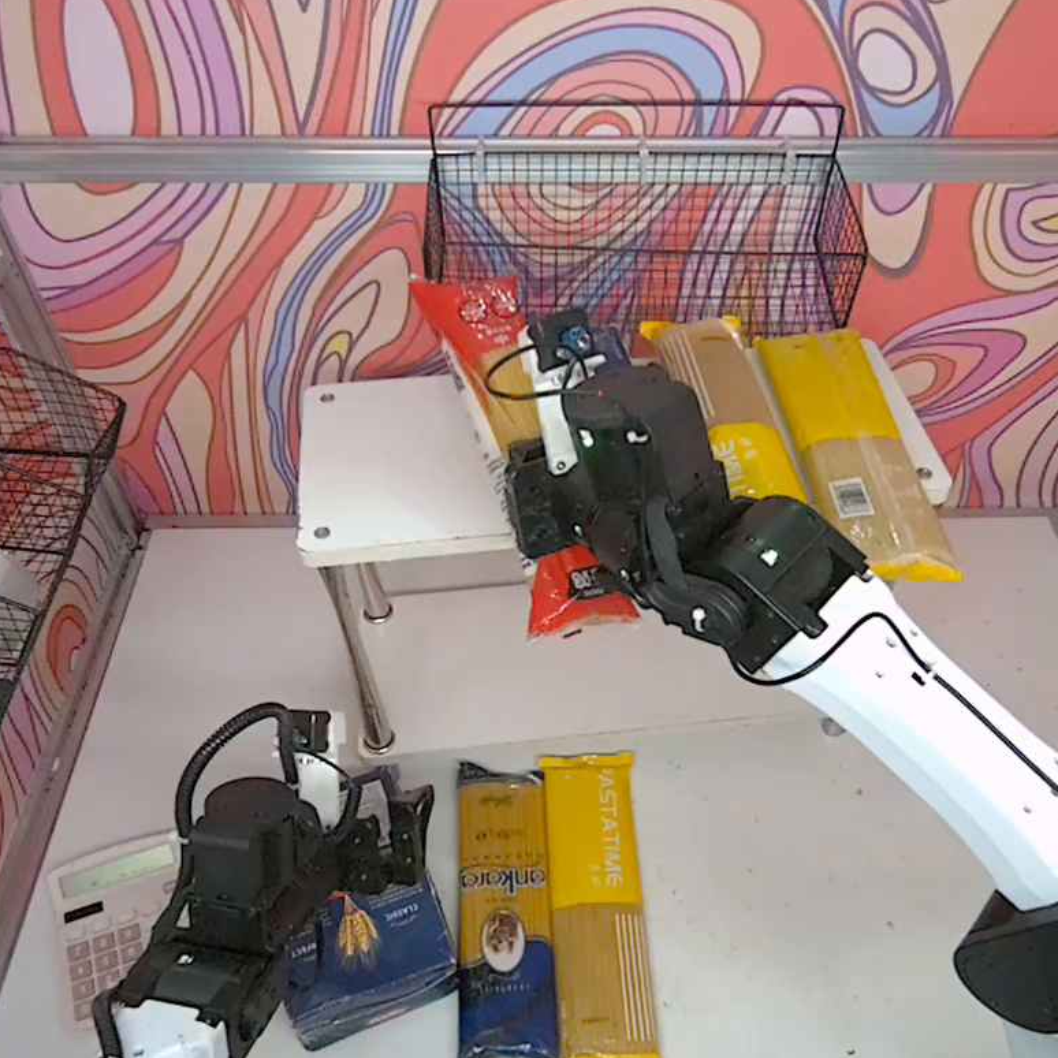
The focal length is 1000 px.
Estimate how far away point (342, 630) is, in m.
0.806
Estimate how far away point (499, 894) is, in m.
0.902
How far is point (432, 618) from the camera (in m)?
1.067
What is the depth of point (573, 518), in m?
0.612
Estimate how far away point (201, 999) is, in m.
0.584
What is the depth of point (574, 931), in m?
0.882
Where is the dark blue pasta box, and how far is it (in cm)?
(369, 954), 82.0 cm
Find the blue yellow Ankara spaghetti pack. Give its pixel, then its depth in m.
(510, 987), 0.846 m
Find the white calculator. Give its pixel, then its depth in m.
(107, 902), 0.891 m
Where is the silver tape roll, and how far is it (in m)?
(7, 572), 0.747 m
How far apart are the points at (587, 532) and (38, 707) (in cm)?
75.9
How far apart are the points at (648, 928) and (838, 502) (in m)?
0.420
